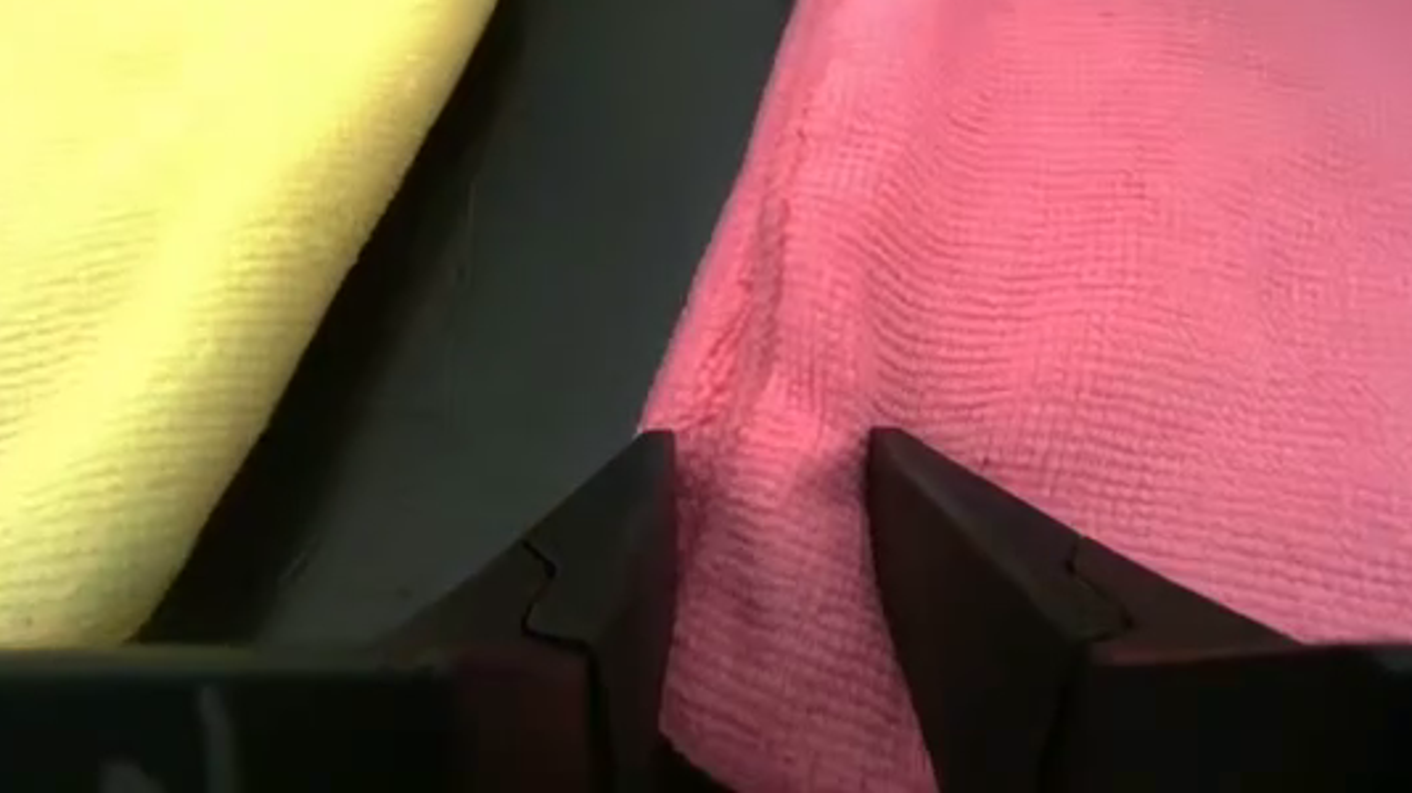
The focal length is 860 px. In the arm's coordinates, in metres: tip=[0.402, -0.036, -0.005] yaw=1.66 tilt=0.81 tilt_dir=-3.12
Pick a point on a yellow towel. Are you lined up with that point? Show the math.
Yellow towel: pixel (165, 22)
Going straight down, the gripper lands at: (776, 474)
Offset right in the image ~ -0.091 m
Offset up in the image ~ 0.066 m
Image right, in the arm's axes = (cos(yaw), sin(yaw)) = (cos(1.66), sin(1.66)) = (-0.089, 0.996)
Image up, in the arm's axes = (-sin(yaw), cos(yaw)) = (-0.996, -0.089)
Move = offset right * image right + offset up * image up = -0.091 * (-0.089, 0.996) + 0.066 * (-0.996, -0.089) = (-0.058, -0.097) m
Goal = tip + move = (0.402, -0.036) + (-0.058, -0.097) = (0.344, -0.133) m
Length of the move = sqrt((-0.058)**2 + (-0.097)**2) = 0.113 m
Lined up (within 0.02 m)? 0.113 >= 0.02, so no
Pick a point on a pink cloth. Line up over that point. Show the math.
Pink cloth: pixel (1127, 239)
Going straight down, the gripper lands at: (776, 474)
Offset right in the image ~ 0.050 m
Offset up in the image ~ 0.033 m
Image right, in the arm's axes = (cos(yaw), sin(yaw)) = (cos(1.66), sin(1.66)) = (-0.089, 0.996)
Image up, in the arm's axes = (-sin(yaw), cos(yaw)) = (-0.996, -0.089)
Move = offset right * image right + offset up * image up = 0.050 * (-0.089, 0.996) + 0.033 * (-0.996, -0.089) = (-0.037, 0.047) m
Goal = tip + move = (0.402, -0.036) + (-0.037, 0.047) = (0.365, 0.011) m
Length of the move = sqrt((-0.037)**2 + 0.047**2) = 0.060 m
Lined up already (within 0.02 m)? 0.060 >= 0.02, so no
